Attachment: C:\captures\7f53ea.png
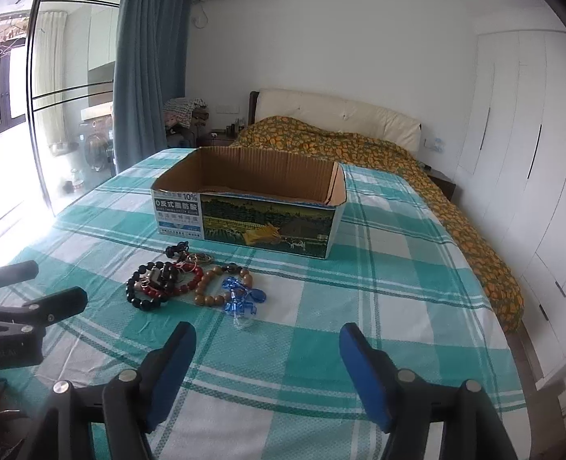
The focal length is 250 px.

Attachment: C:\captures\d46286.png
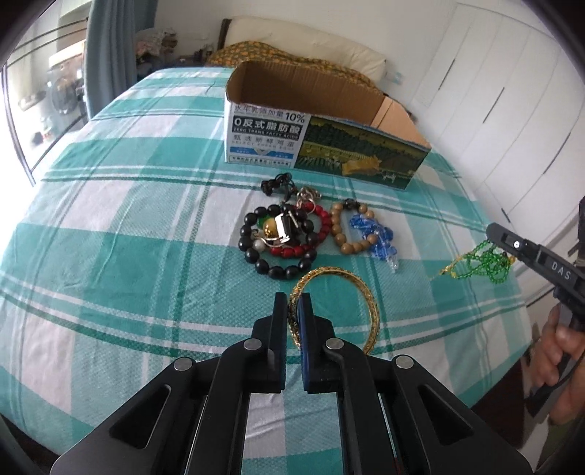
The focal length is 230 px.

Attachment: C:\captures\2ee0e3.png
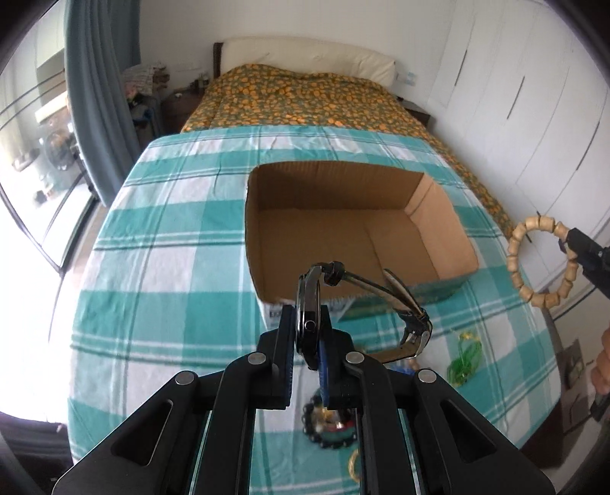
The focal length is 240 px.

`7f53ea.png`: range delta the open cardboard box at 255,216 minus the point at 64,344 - 16cm
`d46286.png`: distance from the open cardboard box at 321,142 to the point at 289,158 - 4cm
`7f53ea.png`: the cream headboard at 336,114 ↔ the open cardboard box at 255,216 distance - 223cm
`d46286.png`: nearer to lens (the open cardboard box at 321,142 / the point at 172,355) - the point at 172,355
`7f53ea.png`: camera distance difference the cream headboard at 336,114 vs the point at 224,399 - 202cm
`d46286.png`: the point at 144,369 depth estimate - 12cm
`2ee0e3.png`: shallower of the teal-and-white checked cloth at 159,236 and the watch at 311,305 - the watch
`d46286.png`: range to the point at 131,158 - 23cm
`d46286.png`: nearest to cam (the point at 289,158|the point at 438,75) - the point at 289,158
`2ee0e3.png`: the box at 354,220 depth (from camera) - 39cm
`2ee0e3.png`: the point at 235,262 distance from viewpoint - 32cm
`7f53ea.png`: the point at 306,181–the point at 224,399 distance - 42cm
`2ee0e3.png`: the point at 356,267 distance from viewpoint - 33cm
